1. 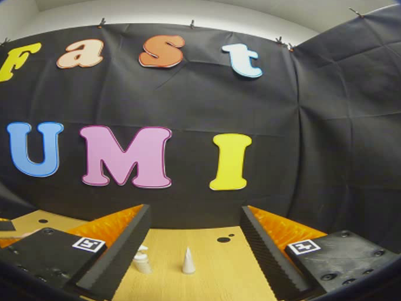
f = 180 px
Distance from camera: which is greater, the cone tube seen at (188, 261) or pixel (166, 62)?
Pixel (166, 62)
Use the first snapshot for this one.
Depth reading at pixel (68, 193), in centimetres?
About 61.4 centimeters
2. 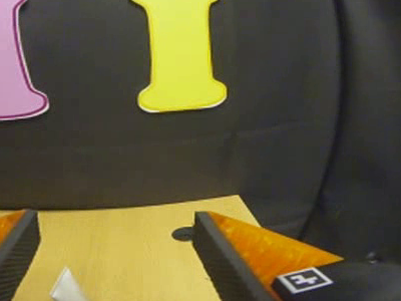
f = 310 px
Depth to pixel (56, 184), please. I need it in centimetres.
About 56.2 centimeters
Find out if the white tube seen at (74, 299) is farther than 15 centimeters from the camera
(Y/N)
Y
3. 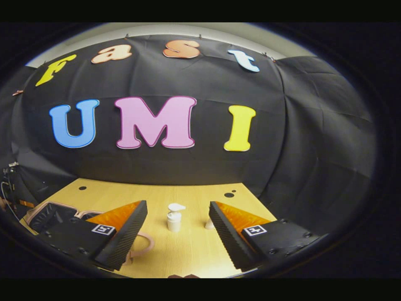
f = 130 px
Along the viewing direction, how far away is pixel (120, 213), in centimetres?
About 8.7 centimeters
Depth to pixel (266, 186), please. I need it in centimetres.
About 85.0 centimeters
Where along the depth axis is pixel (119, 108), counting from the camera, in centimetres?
About 47.0 centimeters
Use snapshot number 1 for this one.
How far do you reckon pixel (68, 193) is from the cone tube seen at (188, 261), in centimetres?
About 62.0 centimeters
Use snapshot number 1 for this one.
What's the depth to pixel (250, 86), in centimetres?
About 72.1 centimeters
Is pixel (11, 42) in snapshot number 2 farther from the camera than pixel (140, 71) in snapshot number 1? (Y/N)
N
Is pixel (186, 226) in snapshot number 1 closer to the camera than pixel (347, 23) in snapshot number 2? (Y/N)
N
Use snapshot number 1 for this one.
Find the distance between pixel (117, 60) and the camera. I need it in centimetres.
About 60.6 centimeters
